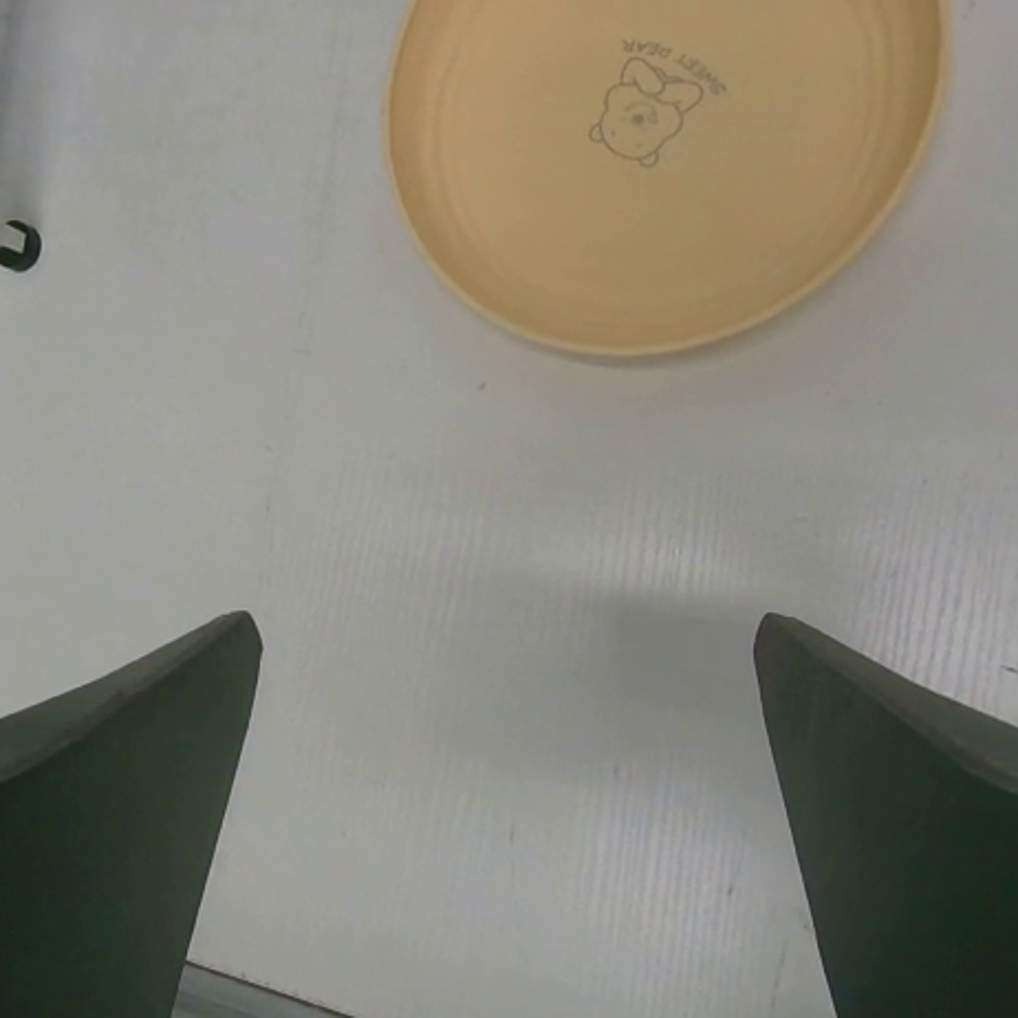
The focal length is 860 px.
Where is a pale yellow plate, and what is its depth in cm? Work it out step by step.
Position in the image: (629, 177)
Edges: (395, 178), (908, 178)
Apparent size = 908 - 395 = 513 px
Physical size ≈ 18.4 cm
Depth = focal length · physical size / apparent size = 860 · 18.4 / 513 = 30.8 cm
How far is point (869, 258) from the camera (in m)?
0.302
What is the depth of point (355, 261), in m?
0.361
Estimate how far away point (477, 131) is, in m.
0.342
